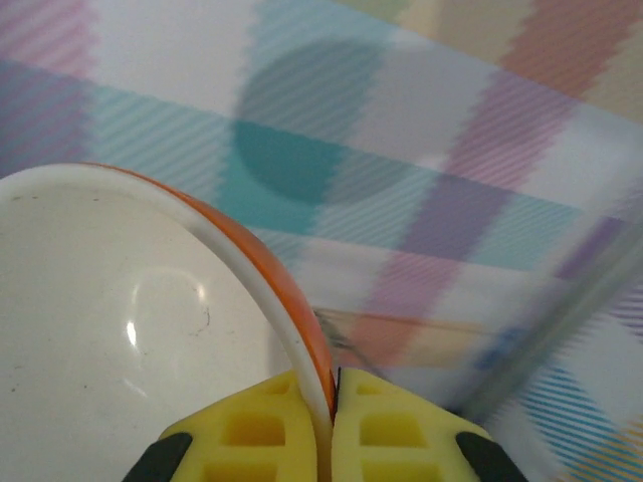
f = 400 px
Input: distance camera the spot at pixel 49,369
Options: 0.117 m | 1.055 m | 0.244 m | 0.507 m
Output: 0.117 m
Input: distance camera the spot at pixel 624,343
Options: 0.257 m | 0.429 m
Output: 0.429 m
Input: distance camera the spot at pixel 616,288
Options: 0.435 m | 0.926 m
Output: 0.435 m
